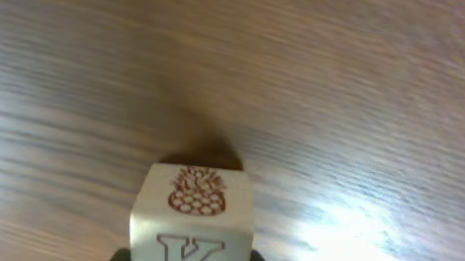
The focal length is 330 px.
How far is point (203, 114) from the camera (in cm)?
9.7
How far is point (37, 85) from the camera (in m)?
0.096
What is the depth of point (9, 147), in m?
0.106
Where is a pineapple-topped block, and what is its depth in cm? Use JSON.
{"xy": [192, 214], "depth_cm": 7.9}
